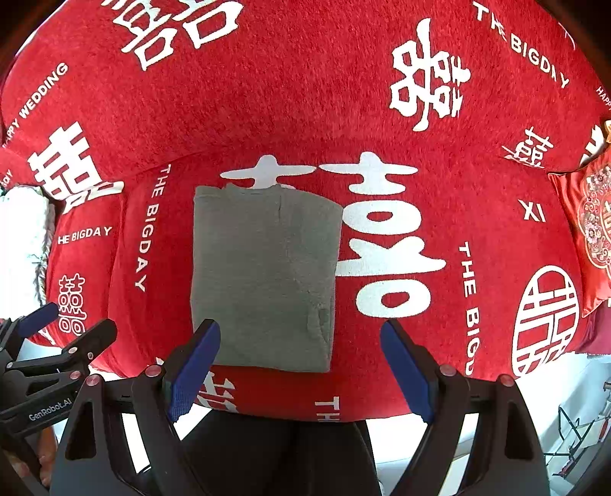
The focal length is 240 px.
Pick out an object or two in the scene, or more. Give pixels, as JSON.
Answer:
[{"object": "red patterned cushion", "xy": [588, 228]}]

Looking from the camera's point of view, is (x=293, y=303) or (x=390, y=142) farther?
(x=390, y=142)

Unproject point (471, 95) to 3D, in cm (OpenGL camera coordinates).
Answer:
(31.5, 30.3, -26.6)

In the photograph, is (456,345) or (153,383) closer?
(153,383)

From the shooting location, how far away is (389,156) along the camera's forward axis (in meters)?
0.417

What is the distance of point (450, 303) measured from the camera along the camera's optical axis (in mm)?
340

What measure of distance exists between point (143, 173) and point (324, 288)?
55.9cm

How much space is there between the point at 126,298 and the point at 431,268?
596 mm

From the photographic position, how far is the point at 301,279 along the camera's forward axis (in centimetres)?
31.6

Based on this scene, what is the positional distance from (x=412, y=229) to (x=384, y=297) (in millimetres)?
130

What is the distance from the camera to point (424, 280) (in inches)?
13.70

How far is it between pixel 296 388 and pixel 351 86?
48.6 cm

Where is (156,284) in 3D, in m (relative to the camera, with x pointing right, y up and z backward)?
(-0.279, -0.048, -0.393)

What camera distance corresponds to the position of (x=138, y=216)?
452 millimetres

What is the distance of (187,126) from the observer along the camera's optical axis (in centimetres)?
34.0

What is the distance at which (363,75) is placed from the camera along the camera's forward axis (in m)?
0.266

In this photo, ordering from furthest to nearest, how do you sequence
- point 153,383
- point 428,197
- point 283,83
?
point 428,197 > point 283,83 > point 153,383

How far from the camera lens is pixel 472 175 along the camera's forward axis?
0.400 metres
